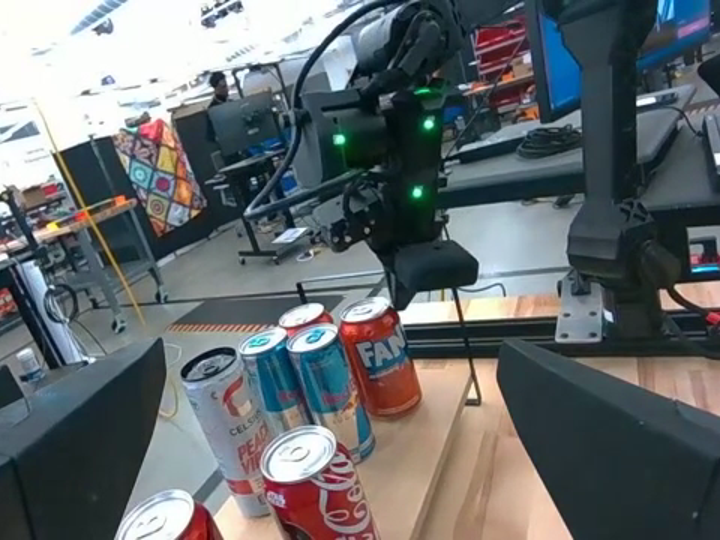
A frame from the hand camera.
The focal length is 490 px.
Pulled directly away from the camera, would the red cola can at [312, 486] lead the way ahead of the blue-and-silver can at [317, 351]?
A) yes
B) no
B) no
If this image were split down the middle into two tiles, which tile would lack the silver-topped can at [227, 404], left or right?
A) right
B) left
A) right
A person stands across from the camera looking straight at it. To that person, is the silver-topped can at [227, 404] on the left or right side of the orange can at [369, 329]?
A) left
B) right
B) right
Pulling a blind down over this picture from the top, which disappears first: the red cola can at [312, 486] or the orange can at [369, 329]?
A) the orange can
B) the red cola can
A) the orange can
